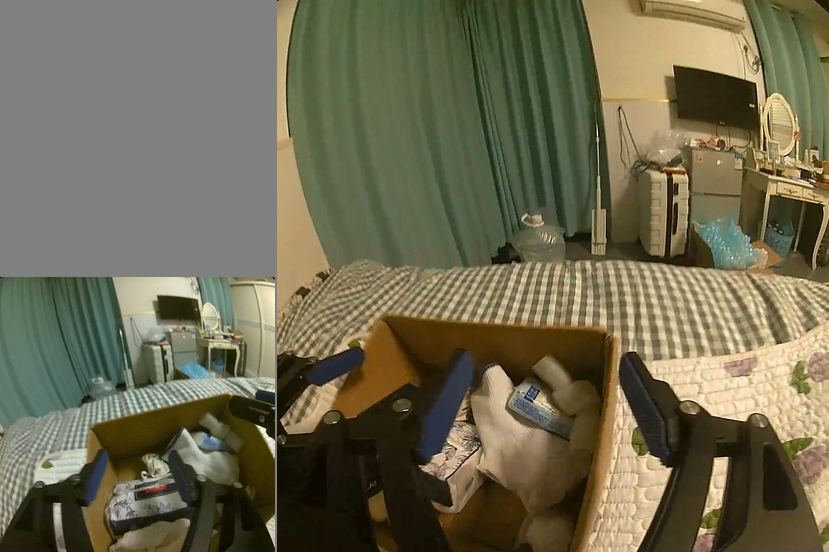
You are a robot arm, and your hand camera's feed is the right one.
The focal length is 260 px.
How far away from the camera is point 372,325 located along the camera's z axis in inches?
13.57

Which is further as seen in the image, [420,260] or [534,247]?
[534,247]

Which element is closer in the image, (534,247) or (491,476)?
(491,476)

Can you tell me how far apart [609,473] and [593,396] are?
0.086m

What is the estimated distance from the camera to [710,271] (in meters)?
0.379

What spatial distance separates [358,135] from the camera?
28.06 inches

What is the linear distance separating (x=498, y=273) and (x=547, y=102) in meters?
1.753

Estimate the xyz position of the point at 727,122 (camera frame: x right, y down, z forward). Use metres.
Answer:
(1.279, -1.136, 1.349)

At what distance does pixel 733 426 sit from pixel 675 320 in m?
0.256

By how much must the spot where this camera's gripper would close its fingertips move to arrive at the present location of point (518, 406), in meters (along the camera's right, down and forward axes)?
(-0.024, 0.057, 0.049)

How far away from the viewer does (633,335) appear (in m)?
0.293

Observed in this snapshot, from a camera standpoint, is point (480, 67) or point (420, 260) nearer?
point (420, 260)

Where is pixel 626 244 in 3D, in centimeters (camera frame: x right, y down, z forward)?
(56.9, -24.6, 198.1)

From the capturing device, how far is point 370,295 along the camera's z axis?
0.429m

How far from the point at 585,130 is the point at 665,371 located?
6.300ft

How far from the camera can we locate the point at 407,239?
1.080 m

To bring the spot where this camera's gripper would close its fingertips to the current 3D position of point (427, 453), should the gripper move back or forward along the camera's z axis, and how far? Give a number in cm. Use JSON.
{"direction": "back", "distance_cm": 7.0}

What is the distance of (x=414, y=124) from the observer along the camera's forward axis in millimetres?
1023

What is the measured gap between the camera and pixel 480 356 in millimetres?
208

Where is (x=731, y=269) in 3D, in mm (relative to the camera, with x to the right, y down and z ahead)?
(925, -42, 1127)

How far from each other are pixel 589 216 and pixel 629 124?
0.810 meters

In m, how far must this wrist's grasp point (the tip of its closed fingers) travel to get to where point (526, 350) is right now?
0.067

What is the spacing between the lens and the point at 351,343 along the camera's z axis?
301mm

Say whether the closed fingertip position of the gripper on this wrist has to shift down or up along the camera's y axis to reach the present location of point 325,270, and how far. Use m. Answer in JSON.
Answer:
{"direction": "up", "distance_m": 0.065}

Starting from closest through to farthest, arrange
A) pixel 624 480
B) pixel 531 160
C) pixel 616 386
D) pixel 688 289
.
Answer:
1. pixel 616 386
2. pixel 624 480
3. pixel 688 289
4. pixel 531 160

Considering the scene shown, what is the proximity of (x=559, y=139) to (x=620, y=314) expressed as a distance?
180.8cm

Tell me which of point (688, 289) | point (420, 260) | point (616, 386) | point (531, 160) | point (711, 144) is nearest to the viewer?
point (616, 386)
